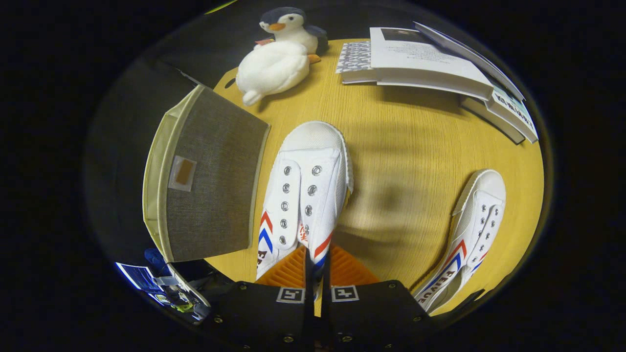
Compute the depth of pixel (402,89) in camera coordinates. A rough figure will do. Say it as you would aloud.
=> one hundred seventy-five millimetres
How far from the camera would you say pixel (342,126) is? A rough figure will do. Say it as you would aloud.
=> two hundred five millimetres
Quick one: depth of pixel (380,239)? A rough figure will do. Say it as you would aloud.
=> one hundred seventy millimetres
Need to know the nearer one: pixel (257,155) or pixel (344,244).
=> pixel (344,244)
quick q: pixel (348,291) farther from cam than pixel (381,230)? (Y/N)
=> N
